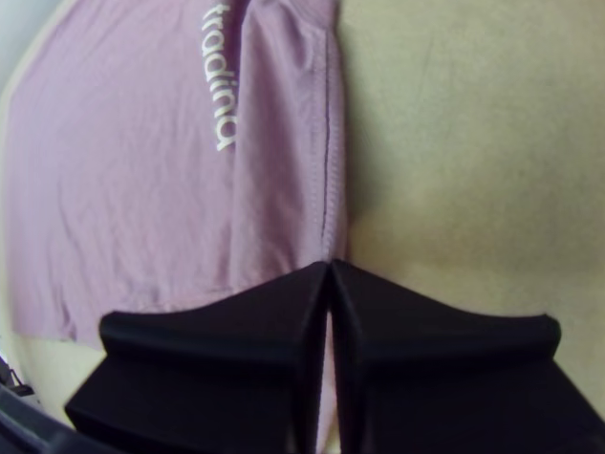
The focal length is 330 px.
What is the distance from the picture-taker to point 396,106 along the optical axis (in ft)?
0.392

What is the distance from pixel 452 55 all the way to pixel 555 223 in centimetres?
7.7

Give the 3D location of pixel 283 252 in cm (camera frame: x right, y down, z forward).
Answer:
(-0.8, 1.1, 14.0)

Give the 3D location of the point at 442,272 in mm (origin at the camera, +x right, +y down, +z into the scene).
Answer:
(51, 18, 114)

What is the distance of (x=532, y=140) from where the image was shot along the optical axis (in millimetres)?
96

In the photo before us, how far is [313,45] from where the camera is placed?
0.421 feet

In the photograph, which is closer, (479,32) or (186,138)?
(479,32)

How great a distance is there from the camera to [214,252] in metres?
0.158

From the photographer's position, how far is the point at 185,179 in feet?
0.555

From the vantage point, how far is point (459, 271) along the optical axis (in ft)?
0.364

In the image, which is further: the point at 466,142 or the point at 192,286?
the point at 192,286

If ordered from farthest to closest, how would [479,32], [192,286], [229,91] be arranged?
[192,286], [229,91], [479,32]

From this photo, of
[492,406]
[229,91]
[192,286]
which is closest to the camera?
[492,406]

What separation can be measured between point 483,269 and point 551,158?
4.9cm

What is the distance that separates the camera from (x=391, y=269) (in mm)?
122

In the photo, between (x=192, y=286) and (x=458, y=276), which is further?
(x=192, y=286)

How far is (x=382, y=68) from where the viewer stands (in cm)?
12.1

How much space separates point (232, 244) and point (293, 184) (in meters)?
0.040

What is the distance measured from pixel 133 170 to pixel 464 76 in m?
0.194

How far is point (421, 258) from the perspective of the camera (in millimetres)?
117

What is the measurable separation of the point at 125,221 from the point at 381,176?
166 millimetres

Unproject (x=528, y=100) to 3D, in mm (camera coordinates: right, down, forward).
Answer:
(85, -46, 96)

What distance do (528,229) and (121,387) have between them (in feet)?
0.409
